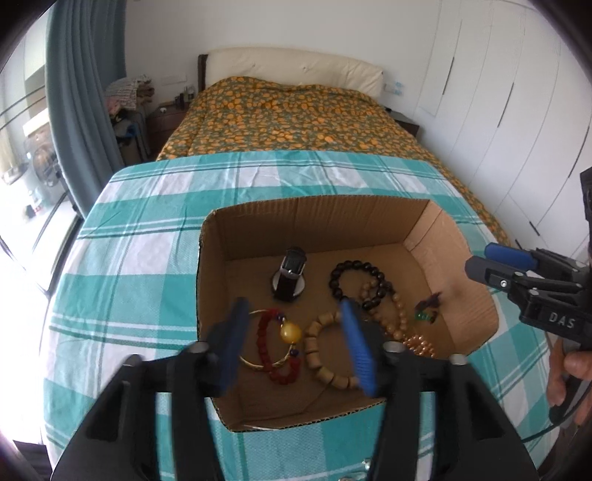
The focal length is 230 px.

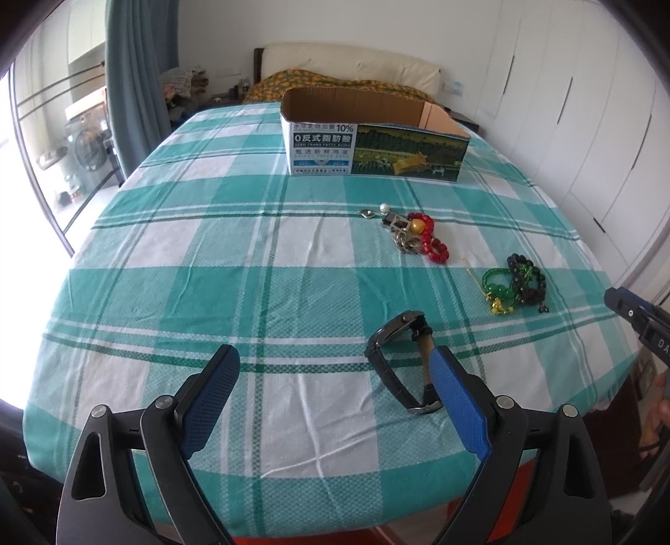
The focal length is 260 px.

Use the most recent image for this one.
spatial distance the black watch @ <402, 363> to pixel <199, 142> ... 52.3 cm.
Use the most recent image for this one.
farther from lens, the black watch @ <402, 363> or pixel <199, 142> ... Pixel <199, 142>.
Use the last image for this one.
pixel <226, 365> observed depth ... 9.5 cm.
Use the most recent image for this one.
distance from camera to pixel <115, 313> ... 17.8 cm.
